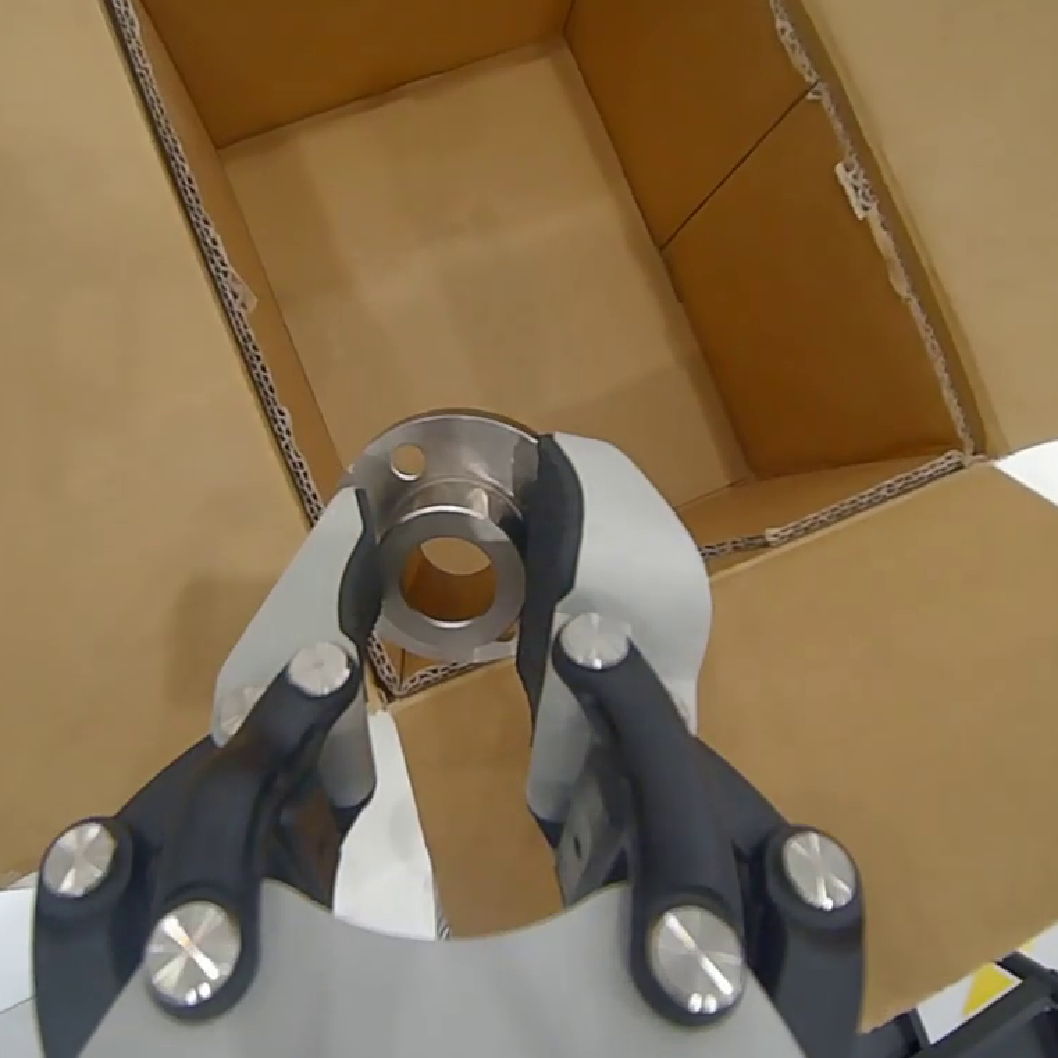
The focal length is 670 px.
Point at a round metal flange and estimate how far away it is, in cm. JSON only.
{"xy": [446, 476], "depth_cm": 12.9}
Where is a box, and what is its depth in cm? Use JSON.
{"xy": [823, 155], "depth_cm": 24.7}
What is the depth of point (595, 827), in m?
0.081
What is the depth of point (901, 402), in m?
0.250
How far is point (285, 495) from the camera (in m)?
0.211
